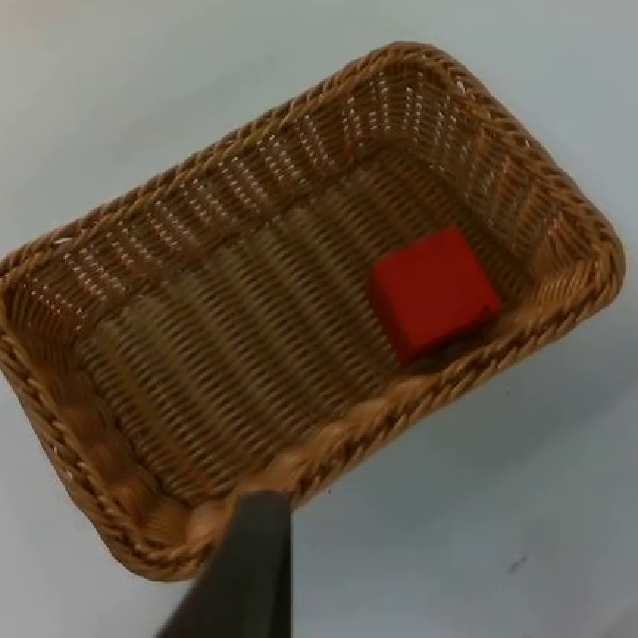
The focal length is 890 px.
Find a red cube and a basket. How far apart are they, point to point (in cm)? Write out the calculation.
Red cube: at (431, 293), depth ≈ 44.2 cm
Basket: at (193, 352), depth ≈ 49.3 cm
Offset across the image ≈ 12.7 cm
Depth offset = 49.3 − 44.2 = 5.1 cm
Total distance = √(offset across the image² + depth offset²) = √(12.7² + 5.1²) = 13.7 cm
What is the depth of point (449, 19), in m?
0.593
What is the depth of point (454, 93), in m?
0.493
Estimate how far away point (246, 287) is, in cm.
50.7
